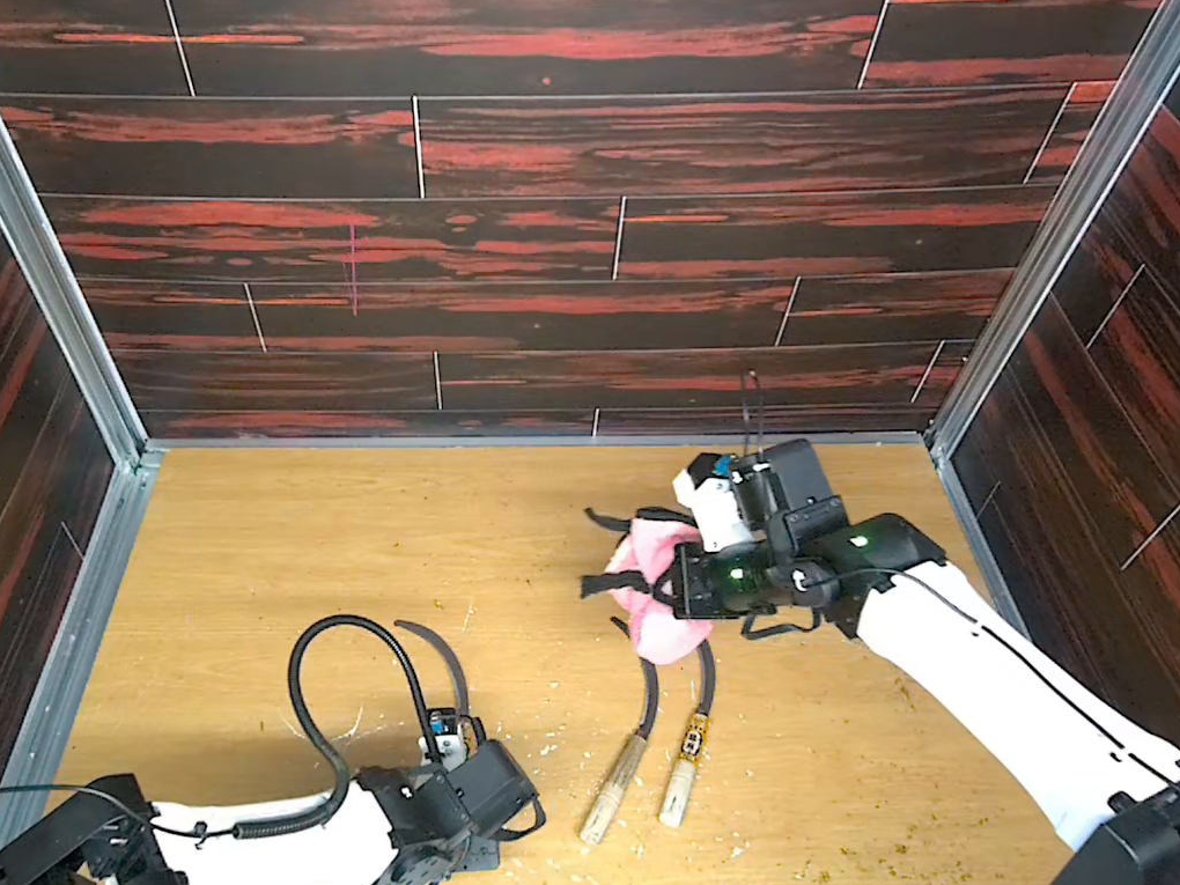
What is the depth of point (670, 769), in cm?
91.0
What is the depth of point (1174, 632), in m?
0.827
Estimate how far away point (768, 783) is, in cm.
91.3
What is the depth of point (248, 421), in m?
1.238
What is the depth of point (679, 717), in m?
0.957
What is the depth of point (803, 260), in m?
1.019
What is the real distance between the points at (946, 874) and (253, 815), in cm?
70.6
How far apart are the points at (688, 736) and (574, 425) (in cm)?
49.8
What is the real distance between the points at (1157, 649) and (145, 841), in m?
0.946
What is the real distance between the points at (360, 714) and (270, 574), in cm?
24.0
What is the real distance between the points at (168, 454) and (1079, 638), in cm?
119.2
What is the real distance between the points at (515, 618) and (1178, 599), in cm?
68.2
